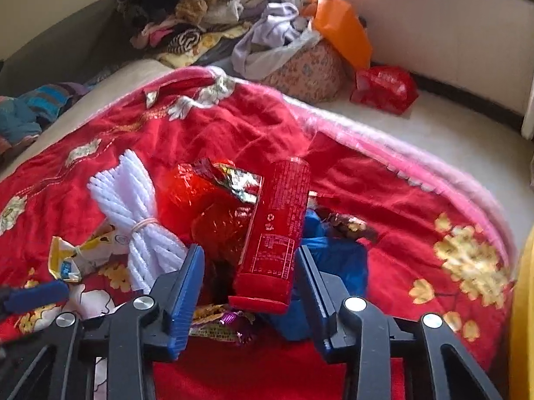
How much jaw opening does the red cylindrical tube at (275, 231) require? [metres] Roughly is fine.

0.03 m

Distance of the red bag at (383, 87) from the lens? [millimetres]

1139 mm

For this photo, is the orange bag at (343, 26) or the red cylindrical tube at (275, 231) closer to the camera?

the red cylindrical tube

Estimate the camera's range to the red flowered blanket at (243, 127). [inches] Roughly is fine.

12 in

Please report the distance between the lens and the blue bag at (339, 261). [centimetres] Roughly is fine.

14 cm

